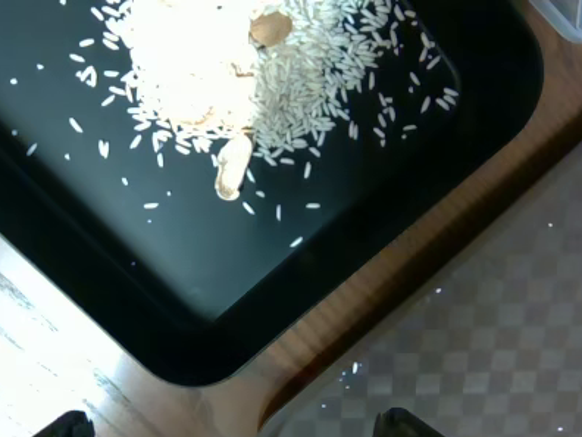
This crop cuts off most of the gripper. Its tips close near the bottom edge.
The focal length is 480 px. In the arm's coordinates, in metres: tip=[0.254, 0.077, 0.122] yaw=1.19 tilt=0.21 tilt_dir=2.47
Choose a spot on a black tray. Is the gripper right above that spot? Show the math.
Black tray: at (193, 284)
Spot straight below the gripper: (213, 267)
Offset right in the image ≈ -0.010 m
Offset up in the image ≈ -0.008 m
Image right, in the arm's axes = (cos(yaw), sin(yaw)) = (cos(1.19), sin(1.19)) = (0.372, 0.928)
Image up, in the arm's axes = (-sin(yaw), cos(yaw)) = (-0.928, 0.372)
Move = offset right × image right + offset up × image up = -0.010 × (0.372, 0.928) + (-0.008) × (-0.928, 0.372) = (0.004, -0.012) m
Target = tip + move = (0.254, 0.077) + (0.004, -0.012) = (0.258, 0.065) m
Length of the move = √(0.004² + (-0.012)²) = 0.013 m
Lined up (within 0.02 m)? 0.013 < 0.02, so yes
